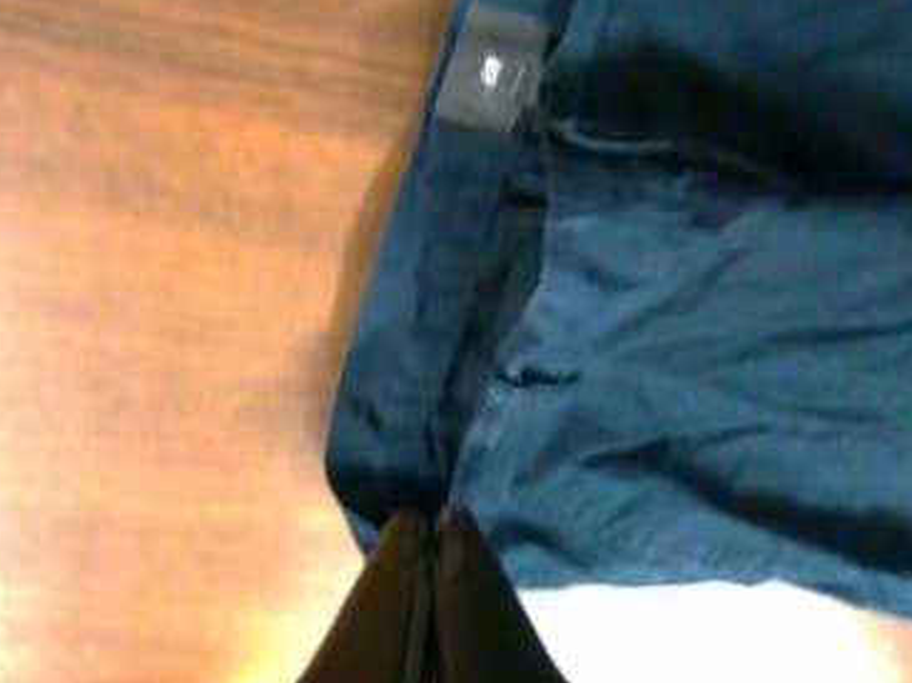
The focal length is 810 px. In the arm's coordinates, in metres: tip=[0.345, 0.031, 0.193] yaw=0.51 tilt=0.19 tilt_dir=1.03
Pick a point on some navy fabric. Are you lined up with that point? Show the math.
Navy fabric: pixel (796, 327)
Where the gripper would land: (346, 154)
Gap right in the picture ≈ 0.182 m
Gap up in the picture ≈ -0.076 m
Picture right, in the arm's axes = (cos(yaw), sin(yaw)) = (cos(0.51), sin(0.51)) = (0.873, 0.488)
Picture up, in the arm's axes = (-sin(yaw), cos(yaw)) = (-0.488, 0.873)
Move = gap right * picture right + gap up * picture up = 0.182 * (0.873, 0.488) + (-0.076) * (-0.488, 0.873) = (0.196, 0.022) m
Target = tip + move = (0.345, 0.031) + (0.196, 0.022) = (0.541, 0.053) m
Distance to move = sqrt(0.196^2 + 0.022^2) = 0.197 m
Lined up (within 0.02 m)? 0.197 >= 0.02, so no
